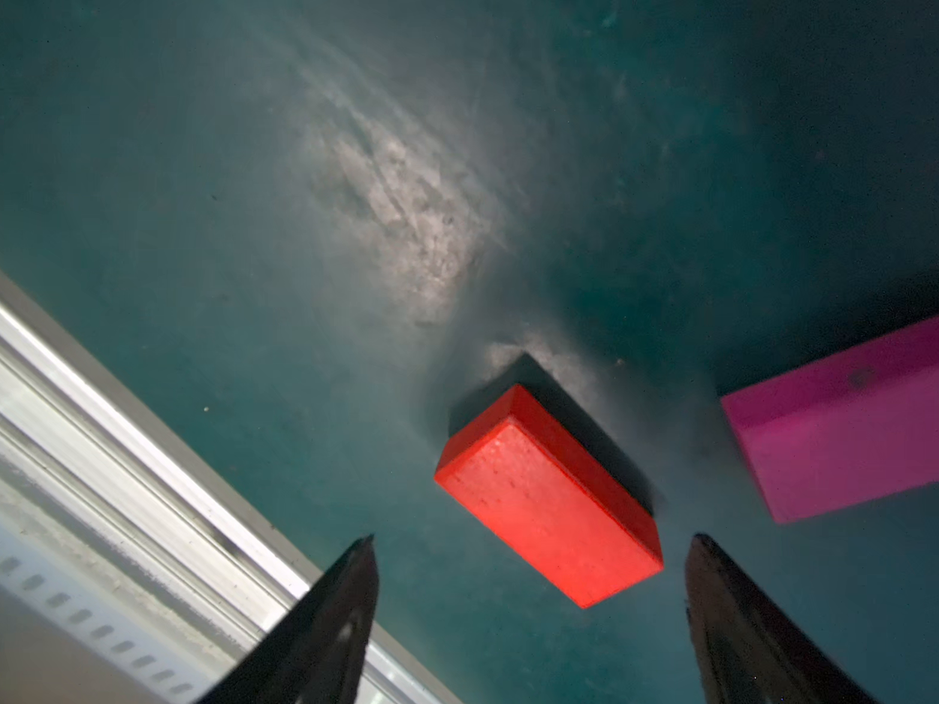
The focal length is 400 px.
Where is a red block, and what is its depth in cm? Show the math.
Position in the image: (519, 473)
Edge pixels: (513, 547), (597, 462)
Size in pixels = √((597 - 513)² + (547 - 462)²) = 120 px
True size ≈ 3.2 cm
Depth = focal length · true size / size in pixels = 400 · 3.2 / 120 = 10.7 cm
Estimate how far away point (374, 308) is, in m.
0.10
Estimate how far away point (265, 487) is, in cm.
13.7
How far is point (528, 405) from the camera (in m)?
0.10
